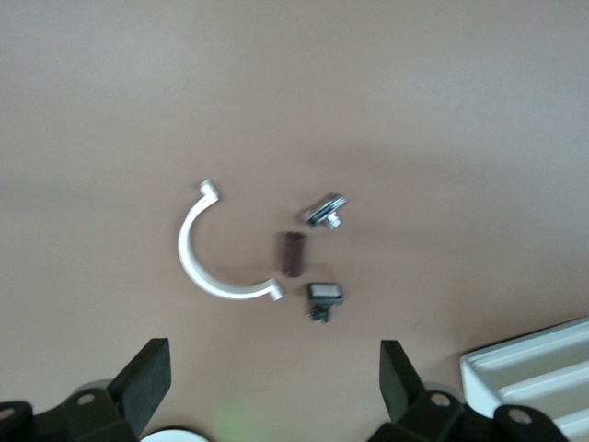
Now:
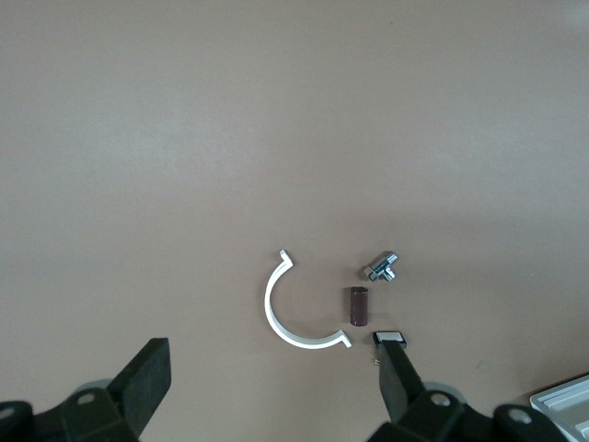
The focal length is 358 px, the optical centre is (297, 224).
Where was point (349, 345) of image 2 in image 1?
[279, 296]
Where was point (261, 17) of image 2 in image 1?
out of view
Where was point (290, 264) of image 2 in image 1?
[214, 198]
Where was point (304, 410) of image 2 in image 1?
[224, 360]
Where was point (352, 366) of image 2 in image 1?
[280, 318]
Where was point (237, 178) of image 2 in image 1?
[148, 78]
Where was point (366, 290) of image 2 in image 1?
[305, 237]
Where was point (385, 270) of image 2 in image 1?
[329, 215]
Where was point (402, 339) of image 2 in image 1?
[340, 293]
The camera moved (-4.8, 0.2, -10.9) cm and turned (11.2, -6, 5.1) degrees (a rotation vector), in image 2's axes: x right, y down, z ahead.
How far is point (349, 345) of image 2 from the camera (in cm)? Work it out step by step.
In image 1: (279, 296)
Lens distortion: small
Without the rotation = (279, 296) rotated by (-11.2, 6, -5.1) degrees = (327, 373)
Shift in y = 373 - 345 = 28 px
Pixels from centre = 373 - 224 = 149 px
Depth = (focal length × move down - pixels from centre × move ahead) / shift = (358 × 0.2 - 149 × (-10.9)) / 28 = (71.6 - (-1624.1)) / 28 = 1695.7 / 28 = 60.6 cm
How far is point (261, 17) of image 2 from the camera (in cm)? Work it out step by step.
In image 1: out of view, so can't triangulate
Depth ≈ 55.1 cm
